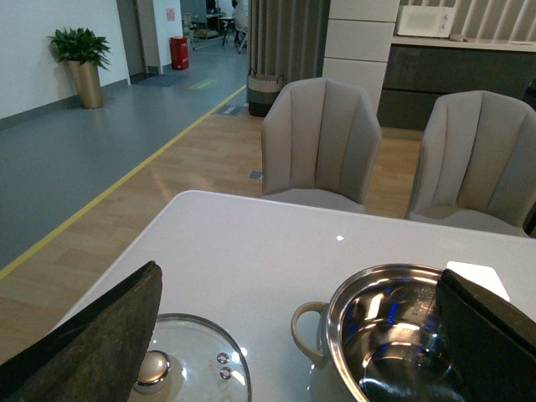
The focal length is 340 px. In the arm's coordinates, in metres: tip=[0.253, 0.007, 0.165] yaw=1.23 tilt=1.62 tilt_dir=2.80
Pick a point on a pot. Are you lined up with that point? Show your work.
Pot: pixel (380, 275)
Spot straight below the gripper: below the image
Gap right in the image ≈ 0.142 m
Gap up in the image ≈ 0.251 m
Image right, in the arm's axes = (cos(yaw), sin(yaw)) = (cos(1.23), sin(1.23)) = (0.334, 0.942)
Image up, in the arm's axes = (-sin(yaw), cos(yaw)) = (-0.942, 0.334)
Move = gap right × image right + gap up × image up = 0.142 × (0.334, 0.942) + 0.251 × (-0.942, 0.334) = (-0.189, 0.218) m
Target = tip + move = (0.253, 0.007) + (-0.189, 0.218) = (0.064, 0.225) m
Length of the move = √((-0.189)² + 0.218²) = 0.289 m
Lined up (within 0.02 m)? 0.289 ≥ 0.02, so no
